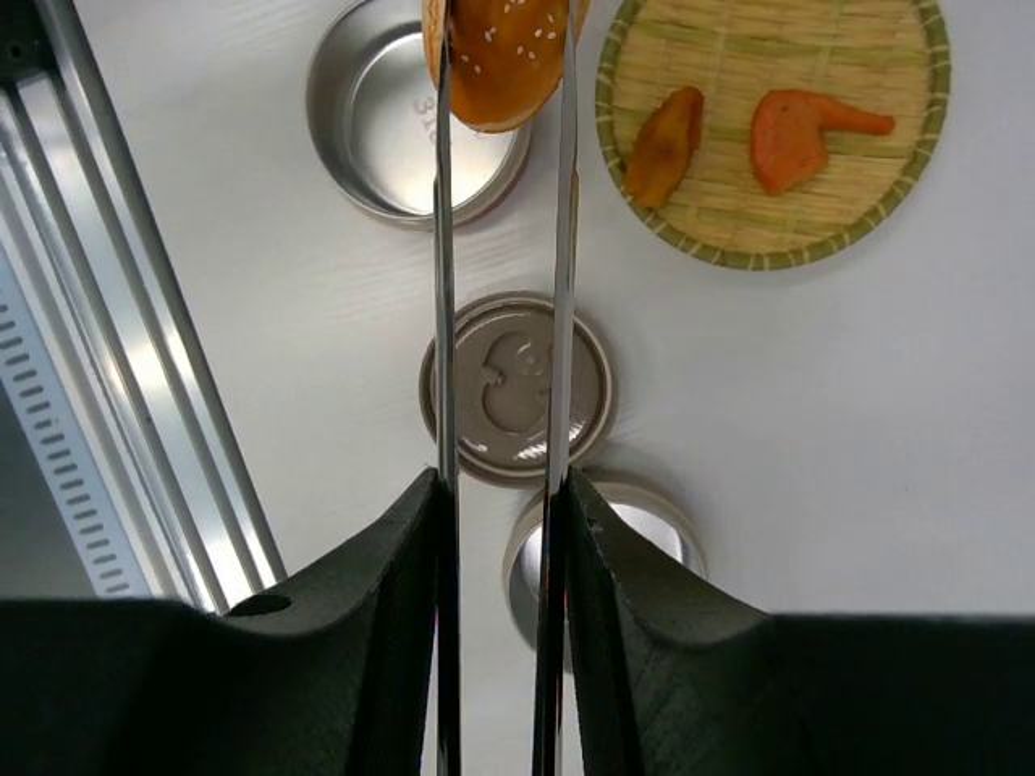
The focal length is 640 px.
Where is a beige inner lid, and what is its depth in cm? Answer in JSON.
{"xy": [518, 388], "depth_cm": 38.2}
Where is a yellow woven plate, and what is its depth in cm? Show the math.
Location: (906, 178)
Endpoints: (599, 134), (938, 134)
Apparent size = 938 - 599 = 339 px
Real size: about 17.4 cm
Distance = focal length * real size / apparent size = 640 * 17.4 / 339 = 32.8 cm
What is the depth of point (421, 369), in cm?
37.5
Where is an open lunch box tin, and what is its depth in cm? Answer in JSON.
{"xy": [380, 138], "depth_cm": 36.5}
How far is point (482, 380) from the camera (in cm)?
38.0
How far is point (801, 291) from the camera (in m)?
0.361
